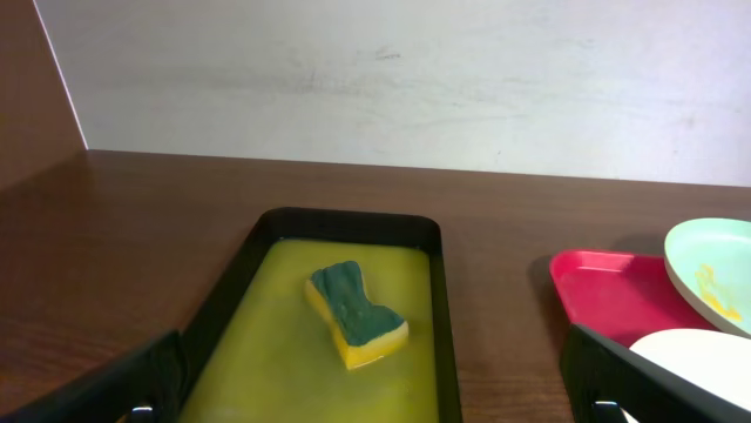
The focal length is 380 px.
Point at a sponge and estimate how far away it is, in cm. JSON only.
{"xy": [369, 328], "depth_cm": 28.6}
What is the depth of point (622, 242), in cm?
45.2
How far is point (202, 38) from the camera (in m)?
0.561
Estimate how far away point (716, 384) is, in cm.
27.8
